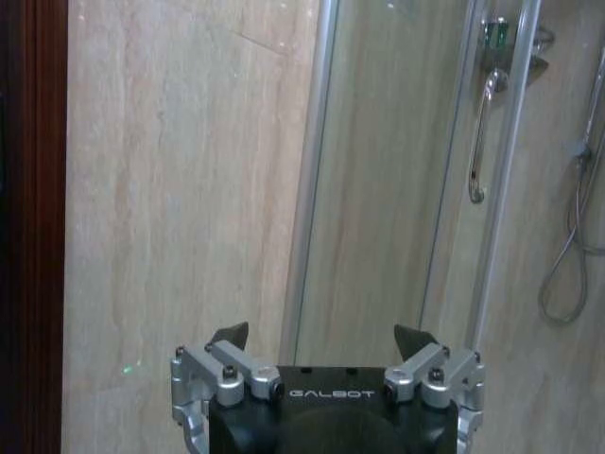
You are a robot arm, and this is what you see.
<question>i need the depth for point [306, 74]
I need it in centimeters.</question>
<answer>79.6</answer>
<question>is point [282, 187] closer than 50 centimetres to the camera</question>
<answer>no</answer>
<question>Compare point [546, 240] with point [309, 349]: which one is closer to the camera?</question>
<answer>point [309, 349]</answer>
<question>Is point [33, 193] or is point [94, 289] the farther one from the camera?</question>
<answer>point [94, 289]</answer>
